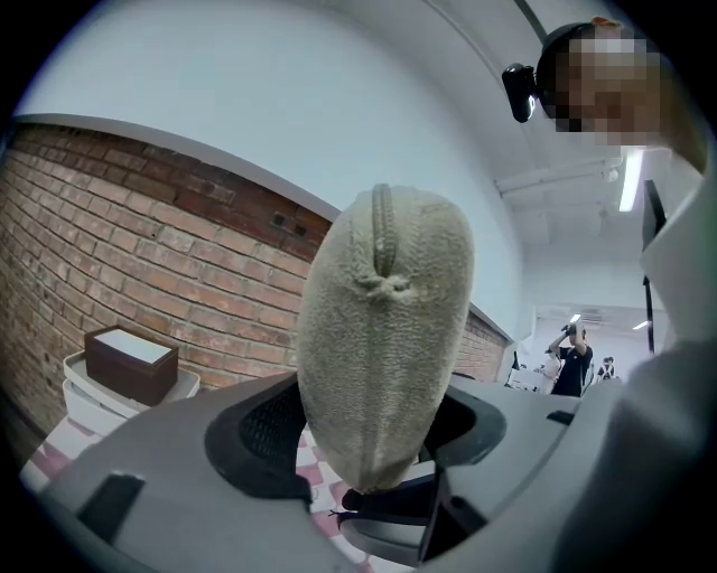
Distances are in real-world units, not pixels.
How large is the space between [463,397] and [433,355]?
0.089ft

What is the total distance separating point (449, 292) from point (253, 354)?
22.09 inches

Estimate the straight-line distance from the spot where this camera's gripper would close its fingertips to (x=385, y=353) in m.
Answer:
0.056

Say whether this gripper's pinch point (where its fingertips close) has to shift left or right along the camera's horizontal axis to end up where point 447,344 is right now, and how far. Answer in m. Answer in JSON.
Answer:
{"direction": "right", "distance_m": 0.029}

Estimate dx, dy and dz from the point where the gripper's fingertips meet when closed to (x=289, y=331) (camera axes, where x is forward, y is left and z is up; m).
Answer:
(0.400, 0.226, -0.080)

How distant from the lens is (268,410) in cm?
6.2

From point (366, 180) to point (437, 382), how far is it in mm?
552

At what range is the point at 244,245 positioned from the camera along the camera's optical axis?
431 millimetres

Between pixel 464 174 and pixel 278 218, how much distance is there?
108.8cm

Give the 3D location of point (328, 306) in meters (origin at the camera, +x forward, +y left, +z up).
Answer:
(0.066, 0.012, -0.006)

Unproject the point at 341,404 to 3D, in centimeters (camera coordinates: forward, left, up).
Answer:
(7.1, 0.8, -5.4)

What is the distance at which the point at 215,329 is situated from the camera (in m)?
0.392

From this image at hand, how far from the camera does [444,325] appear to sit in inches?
2.41

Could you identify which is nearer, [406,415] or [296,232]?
[406,415]

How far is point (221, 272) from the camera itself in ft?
1.309

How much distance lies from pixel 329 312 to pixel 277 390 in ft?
0.166

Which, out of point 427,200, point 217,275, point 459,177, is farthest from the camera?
point 459,177

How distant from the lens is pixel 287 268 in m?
0.501

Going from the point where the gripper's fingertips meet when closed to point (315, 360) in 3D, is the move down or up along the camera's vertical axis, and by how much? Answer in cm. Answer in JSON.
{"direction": "up", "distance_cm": 2.1}

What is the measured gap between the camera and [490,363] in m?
1.639

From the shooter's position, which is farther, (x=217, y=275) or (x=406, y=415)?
(x=217, y=275)

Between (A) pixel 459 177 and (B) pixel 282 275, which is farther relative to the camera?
(A) pixel 459 177

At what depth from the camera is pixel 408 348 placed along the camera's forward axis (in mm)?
62

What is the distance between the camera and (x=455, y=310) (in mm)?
61

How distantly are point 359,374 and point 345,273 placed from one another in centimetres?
4.2

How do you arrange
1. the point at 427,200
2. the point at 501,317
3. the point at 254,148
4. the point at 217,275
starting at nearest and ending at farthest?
the point at 427,200 < the point at 254,148 < the point at 217,275 < the point at 501,317

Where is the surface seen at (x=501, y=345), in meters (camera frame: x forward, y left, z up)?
(1.870, -1.985, -0.765)
